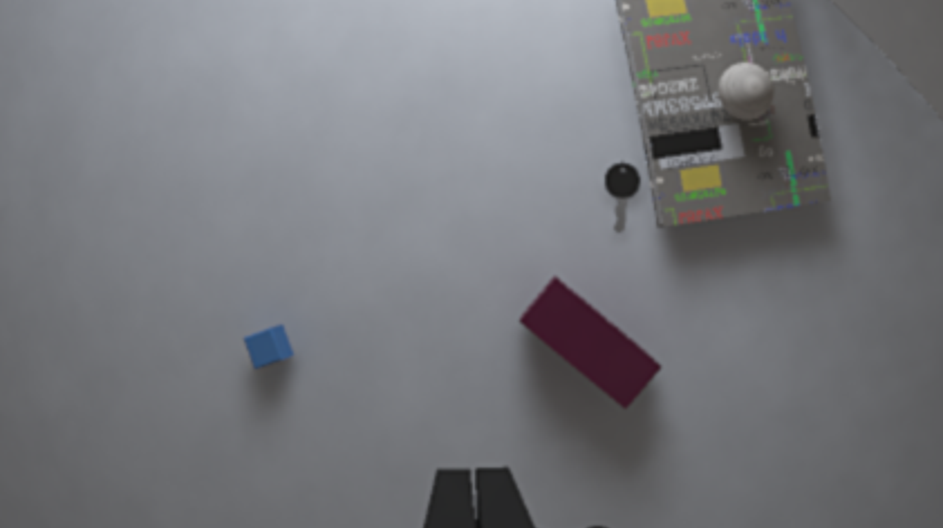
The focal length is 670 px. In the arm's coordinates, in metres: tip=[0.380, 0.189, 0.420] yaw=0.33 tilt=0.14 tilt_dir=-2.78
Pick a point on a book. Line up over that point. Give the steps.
Book: pixel (686, 106)
Where the gripper would land: (523, 335)
Error right in the picture ≈ 0.122 m
Error up in the picture ≈ 0.163 m
Picture right, in the arm's axes = (cos(yaw), sin(yaw)) = (cos(0.33), sin(0.33)) = (0.946, 0.324)
Picture up, in the arm's axes = (-sin(yaw), cos(yaw)) = (-0.324, 0.946)
Move = error right * picture right + error up * picture up = 0.122 * (0.946, 0.324) + 0.163 * (-0.324, 0.946) = (0.063, 0.194) m
Target = tip + move = (0.380, 0.189) + (0.063, 0.194) = (0.443, 0.383) m
Distance to move = sqrt(0.063^2 + 0.194^2) = 0.204 m
Lined up already (within 0.02 m)? 0.204 >= 0.02, so no
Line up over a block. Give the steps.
Block: pixel (590, 343)
Where the gripper would land: (523, 335)
Error right in the picture ≈ 0.046 m
Error up in the picture ≈ 0.000 m
Picture right, in the arm's axes = (cos(yaw), sin(yaw)) = (cos(0.33), sin(0.33)) = (0.946, 0.324)
Picture up, in the arm's axes = (-sin(yaw), cos(yaw)) = (-0.324, 0.946)
Move = error right * picture right + error up * picture up = 0.046 * (0.946, 0.324) + 0.000 * (-0.324, 0.946) = (0.044, 0.015) m
Target = tip + move = (0.380, 0.189) + (0.044, 0.015) = (0.424, 0.204) m
Distance to move = sqrt(0.044^2 + 0.015^2) = 0.046 m
Lined up already (within 0.02 m)? 0.046 >= 0.02, so no
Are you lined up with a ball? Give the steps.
Ball: pixel (747, 90)
Where the gripper would land: (523, 335)
Error right in the picture ≈ 0.156 m
Error up in the picture ≈ 0.166 m
Picture right, in the arm's axes = (cos(yaw), sin(yaw)) = (cos(0.33), sin(0.33)) = (0.946, 0.324)
Picture up, in the arm's axes = (-sin(yaw), cos(yaw)) = (-0.324, 0.946)
Move = error right * picture right + error up * picture up = 0.156 * (0.946, 0.324) + 0.166 * (-0.324, 0.946) = (0.094, 0.208) m
Target = tip + move = (0.380, 0.189) + (0.094, 0.208) = (0.474, 0.397) m
Distance to move = sqrt(0.094^2 + 0.208^2) = 0.228 m
Lined up (within 0.02 m)? 0.228 >= 0.02, so no
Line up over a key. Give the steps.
Key: pixel (621, 189)
Where the gripper would land: (523, 335)
Error right in the picture ≈ 0.075 m
Error up in the picture ≈ 0.107 m
Picture right, in the arm's axes = (cos(yaw), sin(yaw)) = (cos(0.33), sin(0.33)) = (0.946, 0.324)
Picture up, in the arm's axes = (-sin(yaw), cos(yaw)) = (-0.324, 0.946)
Move = error right * picture right + error up * picture up = 0.075 * (0.946, 0.324) + 0.107 * (-0.324, 0.946) = (0.036, 0.126) m
Target = tip + move = (0.380, 0.189) + (0.036, 0.126) = (0.416, 0.315) m
Distance to move = sqrt(0.036^2 + 0.126^2) = 0.131 m
Lined up already (within 0.02 m)? 0.131 >= 0.02, so no
